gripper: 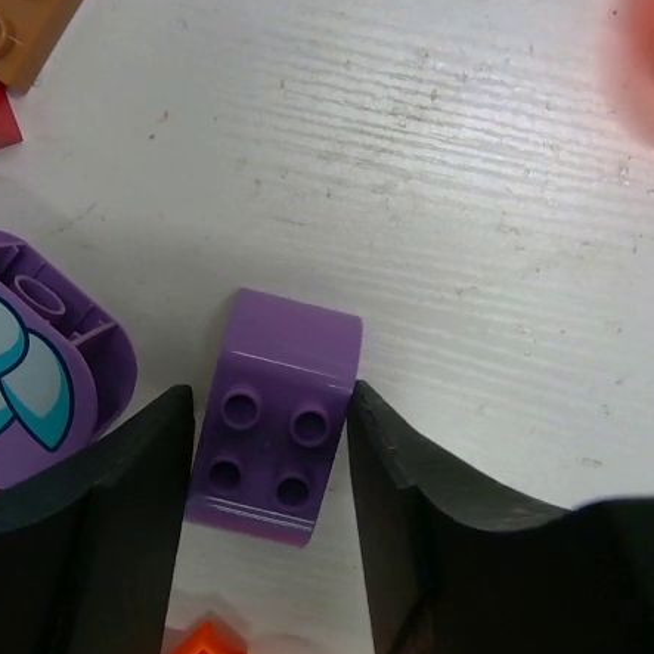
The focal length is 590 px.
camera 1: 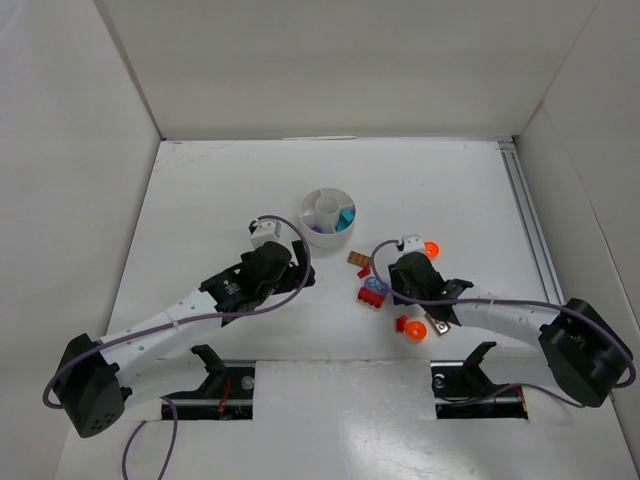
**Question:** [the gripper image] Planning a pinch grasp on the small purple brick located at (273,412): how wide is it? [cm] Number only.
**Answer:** 3.1

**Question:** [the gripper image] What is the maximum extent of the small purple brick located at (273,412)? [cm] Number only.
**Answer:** 5.6

